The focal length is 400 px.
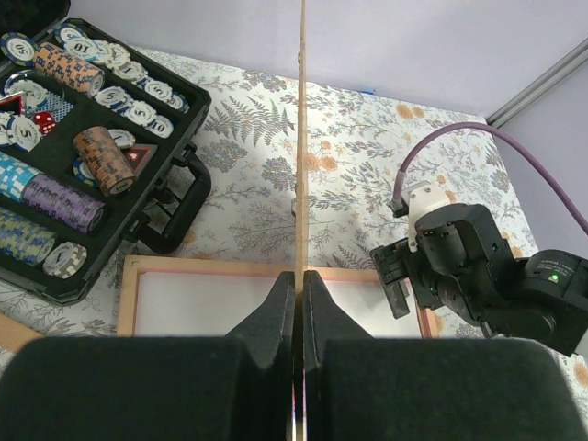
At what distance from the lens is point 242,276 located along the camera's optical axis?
20.49 inches

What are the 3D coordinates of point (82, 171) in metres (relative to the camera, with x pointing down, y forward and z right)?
(-0.055, 0.446, -0.235)

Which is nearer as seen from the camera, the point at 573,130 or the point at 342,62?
the point at 342,62

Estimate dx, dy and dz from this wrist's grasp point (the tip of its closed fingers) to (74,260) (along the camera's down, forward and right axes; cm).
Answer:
(2.0, 25.2, -22.3)

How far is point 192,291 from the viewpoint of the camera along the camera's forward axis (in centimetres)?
48.7

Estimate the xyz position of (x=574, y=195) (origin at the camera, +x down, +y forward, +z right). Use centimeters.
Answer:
(-5.2, 79.4, 58.4)

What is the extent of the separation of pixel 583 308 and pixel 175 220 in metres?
0.430

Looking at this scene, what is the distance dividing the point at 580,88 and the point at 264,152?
673mm

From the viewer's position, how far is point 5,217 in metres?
0.385

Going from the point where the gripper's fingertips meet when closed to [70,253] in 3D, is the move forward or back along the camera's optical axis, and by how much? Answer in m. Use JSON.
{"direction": "forward", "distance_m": 0.255}

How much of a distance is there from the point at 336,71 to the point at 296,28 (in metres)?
0.128

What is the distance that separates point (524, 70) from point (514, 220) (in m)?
0.319

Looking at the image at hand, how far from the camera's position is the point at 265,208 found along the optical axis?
58.2 centimetres

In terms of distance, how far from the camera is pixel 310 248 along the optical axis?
1.910 ft

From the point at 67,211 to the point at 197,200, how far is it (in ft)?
0.508

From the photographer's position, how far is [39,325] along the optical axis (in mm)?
413

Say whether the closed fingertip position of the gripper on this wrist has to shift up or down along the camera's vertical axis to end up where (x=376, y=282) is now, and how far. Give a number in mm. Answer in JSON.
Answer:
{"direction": "down", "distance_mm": 74}

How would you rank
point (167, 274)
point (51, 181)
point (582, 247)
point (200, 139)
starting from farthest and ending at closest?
point (582, 247), point (200, 139), point (167, 274), point (51, 181)

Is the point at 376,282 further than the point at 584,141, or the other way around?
the point at 584,141

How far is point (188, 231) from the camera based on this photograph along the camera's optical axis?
0.520 metres

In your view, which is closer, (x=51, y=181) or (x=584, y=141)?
(x=51, y=181)

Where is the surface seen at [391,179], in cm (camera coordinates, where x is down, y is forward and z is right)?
(-7.4, 71.1, 17.8)

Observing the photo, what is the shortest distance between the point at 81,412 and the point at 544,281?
379 mm

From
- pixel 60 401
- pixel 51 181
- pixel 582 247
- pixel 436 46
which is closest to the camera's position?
pixel 60 401

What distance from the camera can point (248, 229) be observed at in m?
0.556

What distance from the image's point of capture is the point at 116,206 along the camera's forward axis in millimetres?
447

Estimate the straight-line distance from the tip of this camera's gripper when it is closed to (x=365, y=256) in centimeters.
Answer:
47.8
